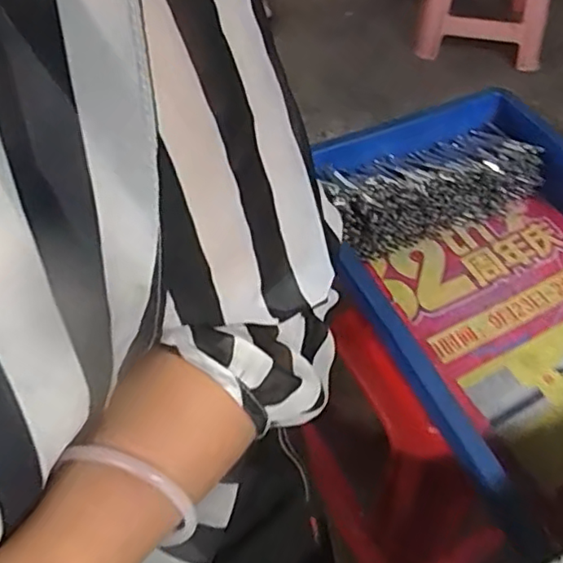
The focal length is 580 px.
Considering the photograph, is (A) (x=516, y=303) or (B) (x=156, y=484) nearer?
(B) (x=156, y=484)

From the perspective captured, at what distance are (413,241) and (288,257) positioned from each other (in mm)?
331

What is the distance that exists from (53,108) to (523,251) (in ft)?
1.677

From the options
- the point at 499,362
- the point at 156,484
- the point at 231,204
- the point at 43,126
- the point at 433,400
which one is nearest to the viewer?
the point at 43,126

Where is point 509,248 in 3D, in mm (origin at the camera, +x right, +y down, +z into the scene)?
(234, -34, 565)

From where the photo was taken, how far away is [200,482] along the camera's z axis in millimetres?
261

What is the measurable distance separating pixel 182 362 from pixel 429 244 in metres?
0.364

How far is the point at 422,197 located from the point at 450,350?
0.146 meters

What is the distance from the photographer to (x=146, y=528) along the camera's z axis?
242 millimetres

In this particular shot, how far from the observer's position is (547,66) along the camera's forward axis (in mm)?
1367

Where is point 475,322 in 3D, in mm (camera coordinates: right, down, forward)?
(179, 37, 520)

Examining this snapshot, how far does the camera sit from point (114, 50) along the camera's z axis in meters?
0.148

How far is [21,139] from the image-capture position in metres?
0.154

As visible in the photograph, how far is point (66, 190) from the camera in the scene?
0.537ft

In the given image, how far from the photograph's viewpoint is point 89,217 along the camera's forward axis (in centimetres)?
17.0

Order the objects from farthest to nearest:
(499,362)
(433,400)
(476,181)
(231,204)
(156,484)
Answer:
(476,181) → (499,362) → (433,400) → (156,484) → (231,204)

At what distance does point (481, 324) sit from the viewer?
1.703 ft

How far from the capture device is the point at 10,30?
134 millimetres

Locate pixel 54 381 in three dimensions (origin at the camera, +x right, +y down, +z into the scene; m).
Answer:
(-0.074, 0.032, 0.209)

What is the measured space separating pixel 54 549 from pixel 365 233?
372mm

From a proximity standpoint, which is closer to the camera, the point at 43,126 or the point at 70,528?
the point at 43,126

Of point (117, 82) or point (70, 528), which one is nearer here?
point (117, 82)

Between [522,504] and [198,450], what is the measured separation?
286 millimetres
